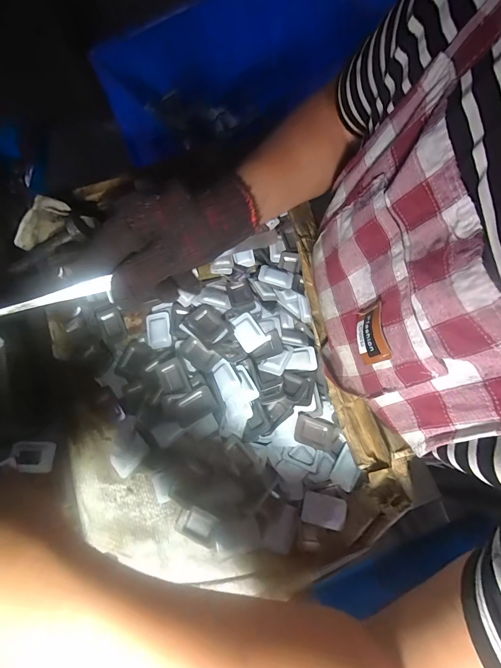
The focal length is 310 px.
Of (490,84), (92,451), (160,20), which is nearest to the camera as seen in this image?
(490,84)

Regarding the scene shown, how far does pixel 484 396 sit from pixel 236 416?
19.2 centimetres

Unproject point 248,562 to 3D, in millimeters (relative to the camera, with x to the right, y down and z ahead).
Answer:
(-2, 201, 277)

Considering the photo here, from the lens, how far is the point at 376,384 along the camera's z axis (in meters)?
0.254

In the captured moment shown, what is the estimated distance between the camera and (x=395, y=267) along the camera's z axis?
219 millimetres

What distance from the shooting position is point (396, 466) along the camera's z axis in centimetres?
27.5

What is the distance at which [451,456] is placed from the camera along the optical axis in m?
0.200

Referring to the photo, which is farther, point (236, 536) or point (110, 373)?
point (110, 373)

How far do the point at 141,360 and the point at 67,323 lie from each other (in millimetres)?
92

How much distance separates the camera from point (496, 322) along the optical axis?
166 mm

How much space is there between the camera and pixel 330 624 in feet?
0.548

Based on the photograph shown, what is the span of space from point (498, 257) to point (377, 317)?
78mm

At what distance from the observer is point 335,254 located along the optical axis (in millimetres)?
279

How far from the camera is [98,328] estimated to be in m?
0.345

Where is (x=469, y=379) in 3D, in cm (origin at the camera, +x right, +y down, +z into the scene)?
(13.8, 2.9, 19.8)

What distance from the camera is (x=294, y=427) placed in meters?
0.299

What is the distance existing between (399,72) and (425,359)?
20.6 centimetres

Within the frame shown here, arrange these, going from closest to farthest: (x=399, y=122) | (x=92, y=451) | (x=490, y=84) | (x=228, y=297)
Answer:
(x=490, y=84) → (x=399, y=122) → (x=92, y=451) → (x=228, y=297)

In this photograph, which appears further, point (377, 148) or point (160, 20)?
point (160, 20)

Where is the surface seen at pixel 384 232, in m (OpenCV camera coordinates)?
(0.099, -0.075, 0.231)

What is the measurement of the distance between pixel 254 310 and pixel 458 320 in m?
0.199

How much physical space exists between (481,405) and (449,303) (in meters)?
0.066

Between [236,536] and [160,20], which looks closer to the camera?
[236,536]
